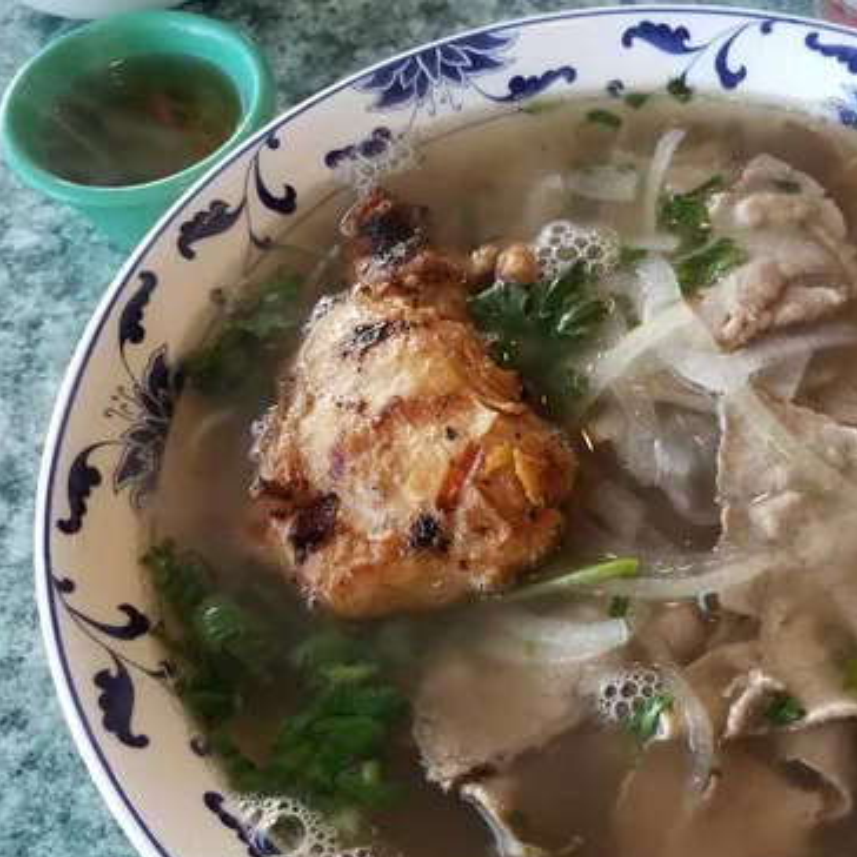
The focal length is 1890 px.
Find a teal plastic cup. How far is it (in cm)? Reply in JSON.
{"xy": [102, 52], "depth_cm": 44.3}
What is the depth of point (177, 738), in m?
0.344
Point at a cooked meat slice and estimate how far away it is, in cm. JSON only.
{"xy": [408, 439], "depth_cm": 36.2}
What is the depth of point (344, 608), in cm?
36.4
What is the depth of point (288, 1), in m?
0.494
